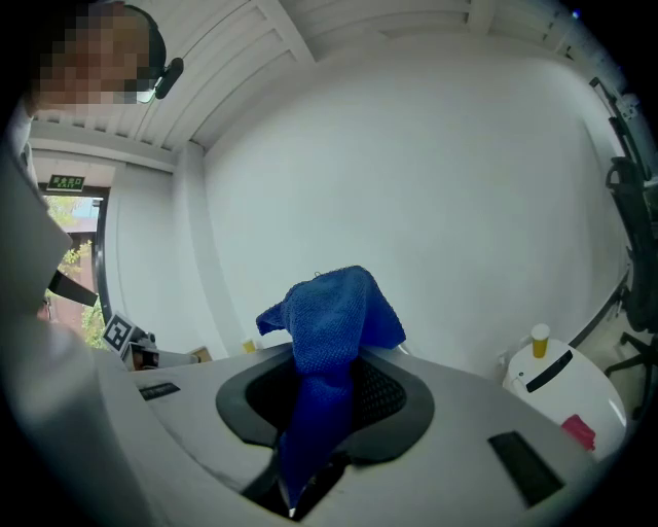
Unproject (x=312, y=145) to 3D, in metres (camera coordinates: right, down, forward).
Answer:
(-0.134, -0.960, 1.056)

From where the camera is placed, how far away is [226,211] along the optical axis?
55.67 inches

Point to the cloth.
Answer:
(335, 318)

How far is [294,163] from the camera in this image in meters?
1.114

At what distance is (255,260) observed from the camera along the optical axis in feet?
4.265

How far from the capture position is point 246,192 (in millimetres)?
1305

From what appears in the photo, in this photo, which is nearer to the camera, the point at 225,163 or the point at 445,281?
the point at 445,281

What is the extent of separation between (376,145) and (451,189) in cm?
58.7

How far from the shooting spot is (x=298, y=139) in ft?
3.576

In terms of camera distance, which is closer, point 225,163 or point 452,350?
point 452,350

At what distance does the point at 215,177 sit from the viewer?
148.3 centimetres

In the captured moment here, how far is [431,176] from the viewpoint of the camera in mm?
816

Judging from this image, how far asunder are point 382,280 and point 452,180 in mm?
807

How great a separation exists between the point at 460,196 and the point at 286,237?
1.249 m

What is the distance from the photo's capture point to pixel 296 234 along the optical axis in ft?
3.746

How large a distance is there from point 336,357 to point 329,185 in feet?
3.747

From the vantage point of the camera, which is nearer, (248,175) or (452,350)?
(452,350)

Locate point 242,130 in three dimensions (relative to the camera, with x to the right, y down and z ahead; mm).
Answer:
(-1000, -1569, 1317)
